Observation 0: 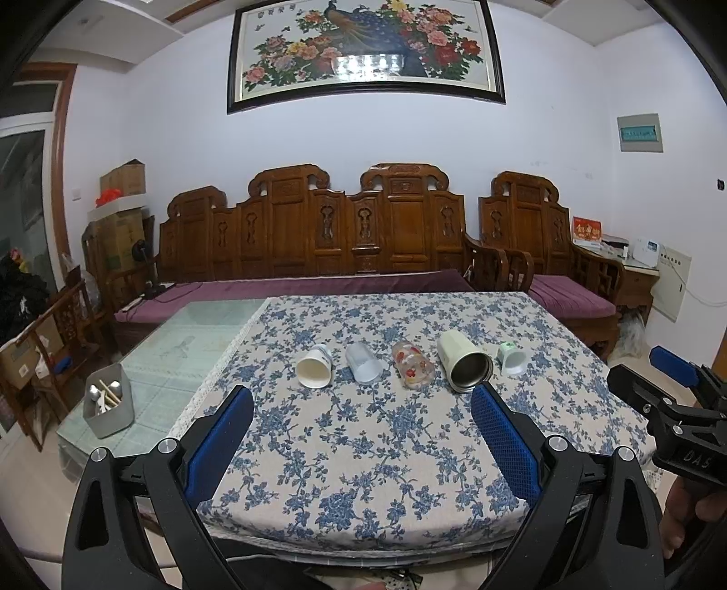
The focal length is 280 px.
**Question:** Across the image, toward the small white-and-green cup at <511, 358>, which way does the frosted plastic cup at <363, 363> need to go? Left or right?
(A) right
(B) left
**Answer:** A

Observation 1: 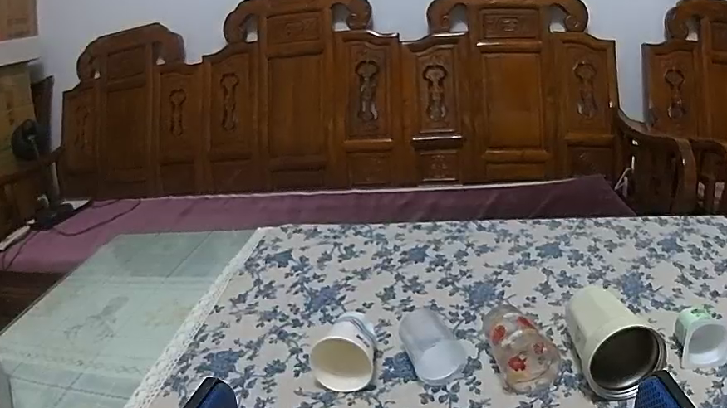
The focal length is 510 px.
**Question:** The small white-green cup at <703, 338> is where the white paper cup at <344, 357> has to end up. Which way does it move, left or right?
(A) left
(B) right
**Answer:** B

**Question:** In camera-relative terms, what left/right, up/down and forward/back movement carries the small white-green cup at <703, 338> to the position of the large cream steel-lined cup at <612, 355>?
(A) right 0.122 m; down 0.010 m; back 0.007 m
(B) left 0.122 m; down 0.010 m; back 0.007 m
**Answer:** B

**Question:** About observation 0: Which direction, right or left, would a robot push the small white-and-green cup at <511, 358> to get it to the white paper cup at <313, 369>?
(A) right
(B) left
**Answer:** B

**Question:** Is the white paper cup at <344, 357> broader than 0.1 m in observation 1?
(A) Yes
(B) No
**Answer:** B

